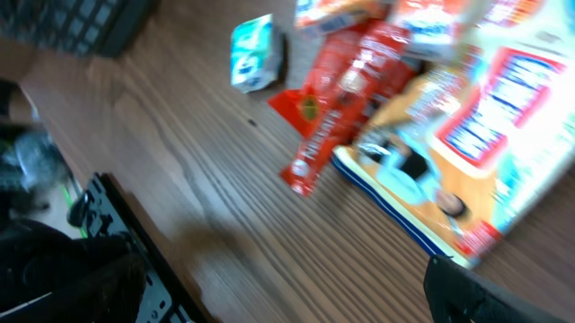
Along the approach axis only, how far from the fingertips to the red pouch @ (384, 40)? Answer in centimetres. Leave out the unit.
17.0

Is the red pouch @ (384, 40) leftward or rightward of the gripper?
right

